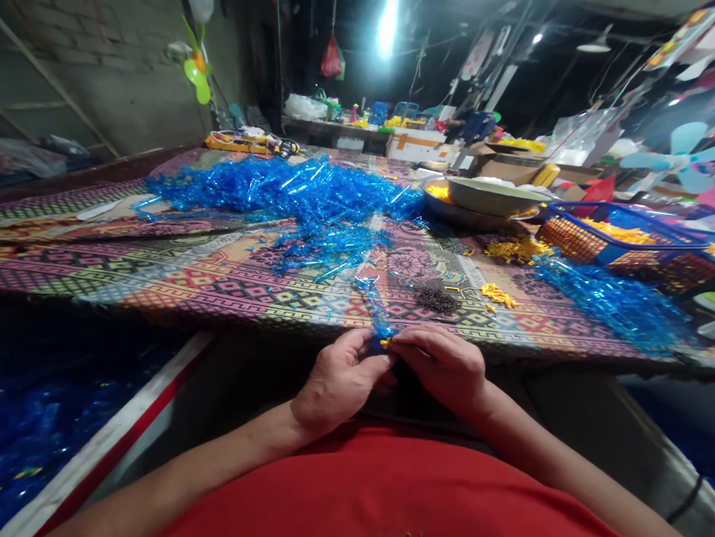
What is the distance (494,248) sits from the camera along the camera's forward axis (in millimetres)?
620

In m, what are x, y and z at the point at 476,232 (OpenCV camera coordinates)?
(0.347, -0.141, 0.699)

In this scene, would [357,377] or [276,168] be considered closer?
[357,377]

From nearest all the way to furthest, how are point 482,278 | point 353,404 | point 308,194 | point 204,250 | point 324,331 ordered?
1. point 353,404
2. point 324,331
3. point 204,250
4. point 482,278
5. point 308,194

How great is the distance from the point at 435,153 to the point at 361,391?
8.657 ft

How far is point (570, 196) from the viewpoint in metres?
0.863

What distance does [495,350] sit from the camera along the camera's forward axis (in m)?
0.368

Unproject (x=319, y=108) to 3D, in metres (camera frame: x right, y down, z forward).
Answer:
(-0.419, -2.311, 2.543)

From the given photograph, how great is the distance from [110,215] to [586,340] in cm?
96.2

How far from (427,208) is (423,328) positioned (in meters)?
0.569

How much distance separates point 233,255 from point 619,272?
87.1cm

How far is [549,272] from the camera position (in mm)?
551

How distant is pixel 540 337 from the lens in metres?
0.391

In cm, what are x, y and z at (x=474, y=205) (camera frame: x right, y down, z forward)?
(29.6, -20.9, 60.2)

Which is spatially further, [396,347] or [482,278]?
[482,278]

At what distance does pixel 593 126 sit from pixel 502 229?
1.010 meters

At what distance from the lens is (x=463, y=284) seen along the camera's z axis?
1.572ft

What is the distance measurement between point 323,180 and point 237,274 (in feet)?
1.494

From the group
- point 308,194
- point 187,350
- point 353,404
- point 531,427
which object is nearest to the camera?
point 353,404

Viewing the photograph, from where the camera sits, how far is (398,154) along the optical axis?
2.147 m

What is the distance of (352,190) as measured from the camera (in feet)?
2.207

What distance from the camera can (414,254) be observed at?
548mm

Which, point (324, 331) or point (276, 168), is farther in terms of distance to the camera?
point (276, 168)
